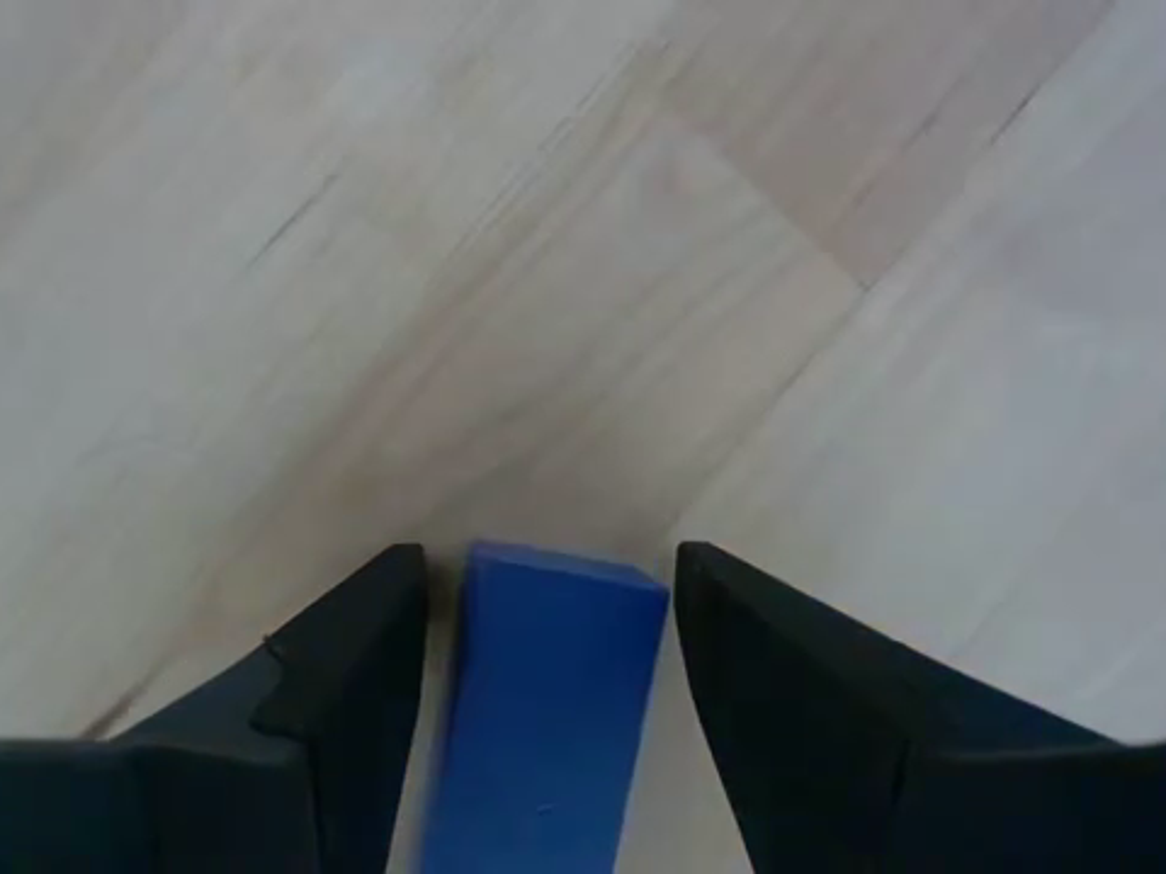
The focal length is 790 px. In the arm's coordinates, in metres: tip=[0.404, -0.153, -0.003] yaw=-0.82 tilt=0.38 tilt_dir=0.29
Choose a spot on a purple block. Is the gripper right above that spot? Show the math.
Purple block: pixel (542, 707)
Where the gripper would land: (539, 581)
Offset right in the picture ~ -0.001 m
Offset up in the picture ~ -0.016 m
Picture right, in the arm's axes = (cos(yaw), sin(yaw)) = (cos(-0.82), sin(-0.82)) = (0.682, -0.731)
Picture up, in the arm's axes = (-sin(yaw), cos(yaw)) = (0.731, 0.682)
Move = offset right * picture right + offset up * picture up = -0.001 * (0.682, -0.731) + (-0.016) * (0.731, 0.682) = (-0.012, -0.010) m
Goal = tip + move = (0.404, -0.153) + (-0.012, -0.010) = (0.392, -0.163) m
Distance to move = sqrt((-0.012)**2 + (-0.010)**2) = 0.016 m
Lined up (within 0.02 m)? 0.016 < 0.02, so yes
